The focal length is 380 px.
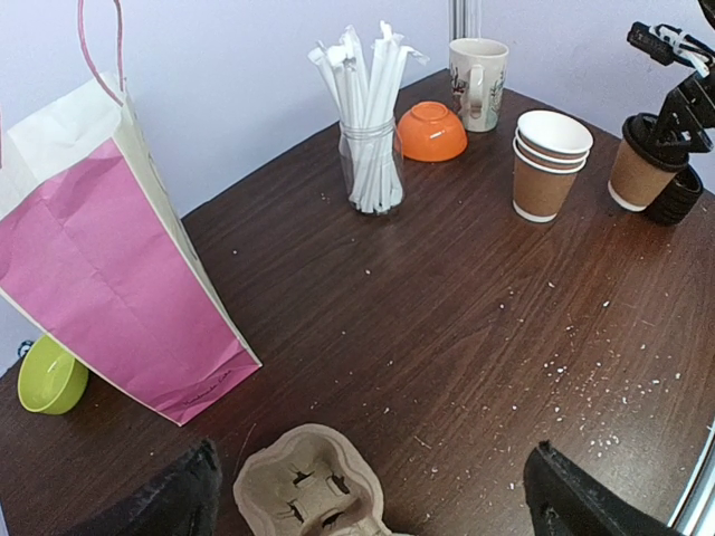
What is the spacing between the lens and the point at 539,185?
1.267ft

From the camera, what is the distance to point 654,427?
0.272 m

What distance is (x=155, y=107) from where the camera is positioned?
0.412 meters

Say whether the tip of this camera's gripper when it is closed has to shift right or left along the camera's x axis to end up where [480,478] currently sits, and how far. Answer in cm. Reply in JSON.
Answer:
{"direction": "right", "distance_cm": 9.4}

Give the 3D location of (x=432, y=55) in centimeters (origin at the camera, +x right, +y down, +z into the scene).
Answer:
(13.9, -48.2, 70.3)

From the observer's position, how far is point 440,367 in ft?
1.129

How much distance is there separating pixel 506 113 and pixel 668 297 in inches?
16.62

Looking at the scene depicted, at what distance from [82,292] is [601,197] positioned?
0.589m

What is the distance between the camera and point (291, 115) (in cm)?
57.2

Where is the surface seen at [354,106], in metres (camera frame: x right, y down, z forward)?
(-0.014, -0.176, 0.355)

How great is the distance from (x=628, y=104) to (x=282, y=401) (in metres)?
0.739

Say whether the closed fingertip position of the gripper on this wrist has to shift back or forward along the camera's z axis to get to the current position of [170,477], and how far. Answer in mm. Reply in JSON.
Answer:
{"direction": "back", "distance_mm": 22}

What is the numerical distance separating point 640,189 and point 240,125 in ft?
1.834

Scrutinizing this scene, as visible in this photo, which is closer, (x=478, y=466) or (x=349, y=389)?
(x=478, y=466)

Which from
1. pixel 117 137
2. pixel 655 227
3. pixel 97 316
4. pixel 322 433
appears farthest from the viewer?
pixel 655 227

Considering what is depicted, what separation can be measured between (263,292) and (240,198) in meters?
0.188

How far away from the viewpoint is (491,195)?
1.557ft

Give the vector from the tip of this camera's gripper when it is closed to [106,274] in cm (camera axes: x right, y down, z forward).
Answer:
(-16.3, -5.5, 10.0)

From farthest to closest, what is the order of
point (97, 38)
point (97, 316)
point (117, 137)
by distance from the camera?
point (97, 38) > point (97, 316) > point (117, 137)

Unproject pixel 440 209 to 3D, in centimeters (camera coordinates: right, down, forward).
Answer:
(9.2, -8.9, 46.8)

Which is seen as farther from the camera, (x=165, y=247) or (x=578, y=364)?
(x=578, y=364)

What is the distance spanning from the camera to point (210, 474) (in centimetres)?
8.9

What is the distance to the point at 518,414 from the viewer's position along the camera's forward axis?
306 millimetres

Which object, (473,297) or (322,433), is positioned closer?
(322,433)

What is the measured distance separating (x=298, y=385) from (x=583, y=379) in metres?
0.278

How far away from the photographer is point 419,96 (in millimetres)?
662

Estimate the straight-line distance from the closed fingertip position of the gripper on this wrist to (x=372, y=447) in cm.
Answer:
23.3
